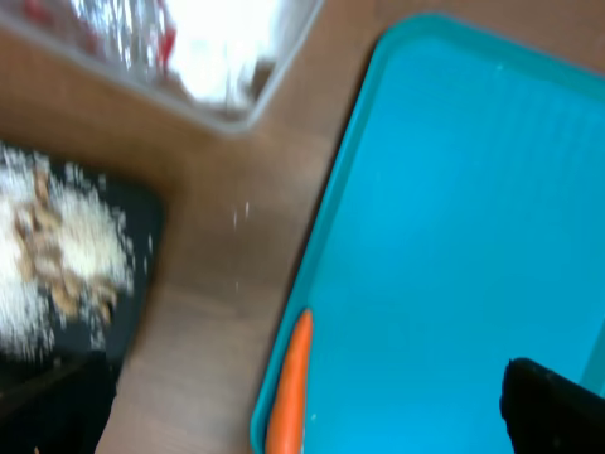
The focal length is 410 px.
Report the depth value at the surface at x=83, y=226.
roughly 33.2cm
Would the surface at x=182, y=396 be more than 20cm from the camera in this shot? Write 1 for yes and 0 for no.
1
what depth is the surface at x=474, y=69 at
roughly 34.4cm
